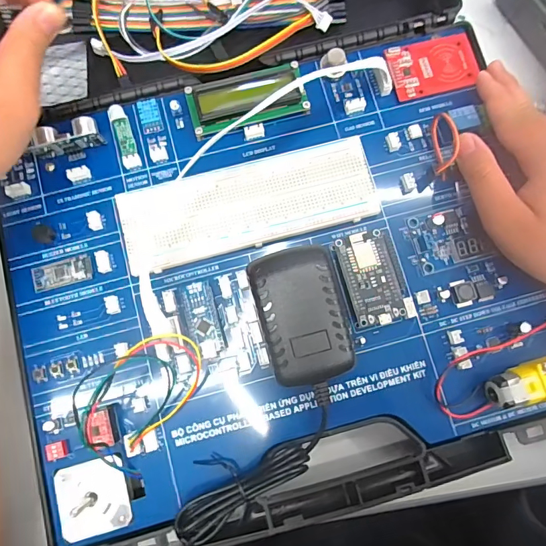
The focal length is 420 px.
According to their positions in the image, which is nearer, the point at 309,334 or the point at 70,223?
the point at 309,334

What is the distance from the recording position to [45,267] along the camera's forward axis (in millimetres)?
275

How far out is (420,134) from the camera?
29.2 cm

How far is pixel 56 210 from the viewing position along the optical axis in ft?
0.93

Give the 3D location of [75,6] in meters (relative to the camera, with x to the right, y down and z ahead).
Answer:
(-0.150, -0.203, 0.321)

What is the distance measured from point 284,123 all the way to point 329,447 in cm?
22.6

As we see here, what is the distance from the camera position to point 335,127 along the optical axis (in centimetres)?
29.4

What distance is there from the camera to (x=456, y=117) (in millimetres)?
280

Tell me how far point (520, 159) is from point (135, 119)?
24.5cm

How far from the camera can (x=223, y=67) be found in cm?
30.4

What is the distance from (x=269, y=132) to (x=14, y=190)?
17.5 centimetres

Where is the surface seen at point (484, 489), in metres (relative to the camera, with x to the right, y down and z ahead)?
(0.145, 0.148, 0.289)

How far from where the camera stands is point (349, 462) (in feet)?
0.95

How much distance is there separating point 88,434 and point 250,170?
0.19 m

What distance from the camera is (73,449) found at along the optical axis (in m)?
0.26

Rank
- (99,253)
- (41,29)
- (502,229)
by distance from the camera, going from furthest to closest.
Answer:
(99,253), (502,229), (41,29)

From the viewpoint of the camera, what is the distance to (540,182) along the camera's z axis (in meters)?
0.24

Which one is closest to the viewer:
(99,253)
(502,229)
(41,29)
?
(41,29)

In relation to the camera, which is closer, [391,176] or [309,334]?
[309,334]

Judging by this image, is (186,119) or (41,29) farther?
(186,119)

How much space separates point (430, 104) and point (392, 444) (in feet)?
0.79

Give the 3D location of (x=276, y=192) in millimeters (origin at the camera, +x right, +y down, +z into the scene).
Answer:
(2, -53, 278)

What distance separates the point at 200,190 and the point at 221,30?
13.8cm
